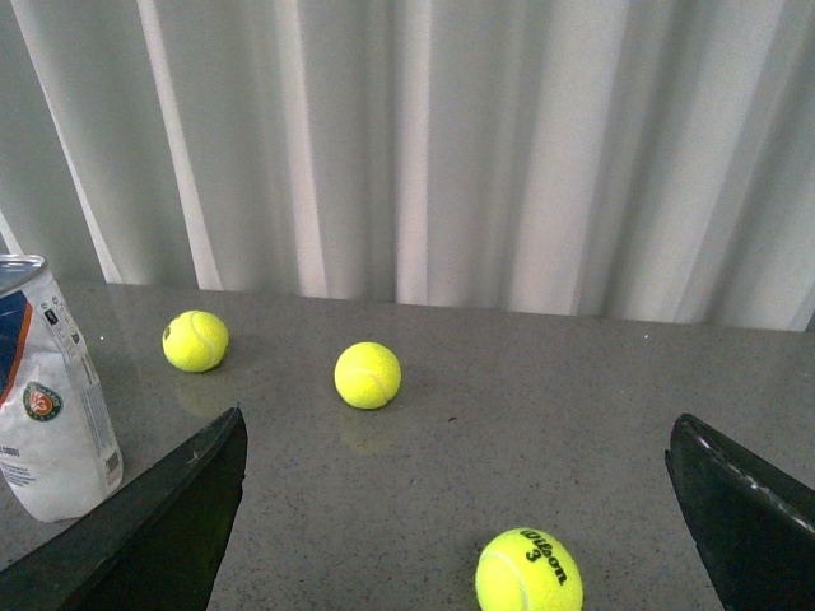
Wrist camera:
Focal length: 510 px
Q1. Checking: how far is the can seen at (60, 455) from my camera right now?
A1. 35.9 cm

Q2. What would it take, sideways and vertically, for the arm to point at the can?
A2. left: 25.7 cm, down: 19.9 cm

